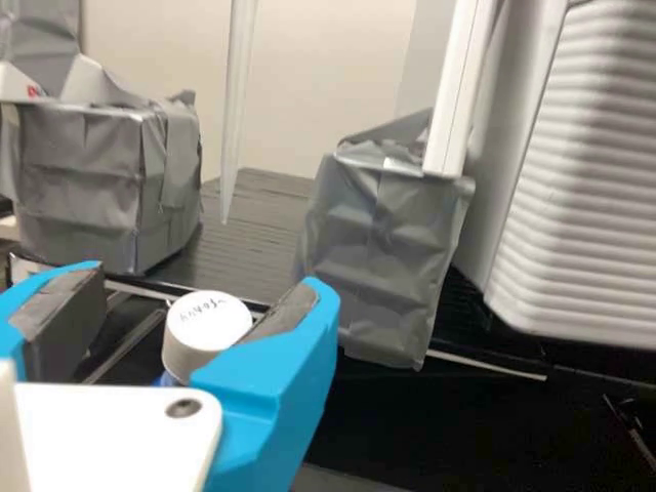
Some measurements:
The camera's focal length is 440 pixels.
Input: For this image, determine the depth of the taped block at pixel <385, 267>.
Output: approximately 26.0 cm
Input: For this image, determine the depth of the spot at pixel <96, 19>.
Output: approximately 86.5 cm
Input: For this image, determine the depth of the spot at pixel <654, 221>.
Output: approximately 21.7 cm
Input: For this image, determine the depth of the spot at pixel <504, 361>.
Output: approximately 30.1 cm
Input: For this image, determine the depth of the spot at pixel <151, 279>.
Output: approximately 32.6 cm
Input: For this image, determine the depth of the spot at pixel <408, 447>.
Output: approximately 43.1 cm
